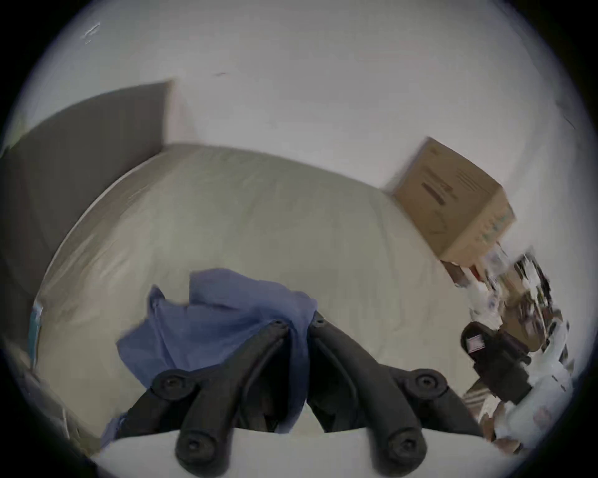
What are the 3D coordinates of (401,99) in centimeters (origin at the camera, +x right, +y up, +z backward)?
(55.0, 75.9, -64.9)

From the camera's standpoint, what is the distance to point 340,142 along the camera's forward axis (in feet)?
2.810

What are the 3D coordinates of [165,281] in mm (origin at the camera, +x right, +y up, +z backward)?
(-268, -83, -283)

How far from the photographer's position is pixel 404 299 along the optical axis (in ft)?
1.462

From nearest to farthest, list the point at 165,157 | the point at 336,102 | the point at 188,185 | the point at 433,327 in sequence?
the point at 433,327 → the point at 188,185 → the point at 165,157 → the point at 336,102

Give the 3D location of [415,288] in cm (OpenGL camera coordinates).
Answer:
(38.2, -16.3, -49.2)

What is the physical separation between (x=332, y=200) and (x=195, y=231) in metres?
0.525

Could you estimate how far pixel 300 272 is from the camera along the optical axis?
0.410m

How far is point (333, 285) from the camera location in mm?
411

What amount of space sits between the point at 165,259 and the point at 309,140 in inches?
33.44

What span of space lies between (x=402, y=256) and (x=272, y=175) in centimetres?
61.7

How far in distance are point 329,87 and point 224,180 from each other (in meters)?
0.666

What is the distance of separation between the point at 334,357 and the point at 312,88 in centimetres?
96.6

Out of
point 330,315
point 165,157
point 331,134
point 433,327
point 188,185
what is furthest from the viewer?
point 331,134

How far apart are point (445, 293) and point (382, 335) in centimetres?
43.8

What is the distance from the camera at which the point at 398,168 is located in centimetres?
97.0

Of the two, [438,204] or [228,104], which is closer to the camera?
[228,104]

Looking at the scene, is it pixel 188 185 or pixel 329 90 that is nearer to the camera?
pixel 188 185

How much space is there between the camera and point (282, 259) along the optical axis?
0.419m

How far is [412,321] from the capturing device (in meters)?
0.395

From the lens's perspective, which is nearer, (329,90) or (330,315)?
(330,315)

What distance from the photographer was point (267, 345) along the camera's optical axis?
0.073 m

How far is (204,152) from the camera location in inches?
28.30
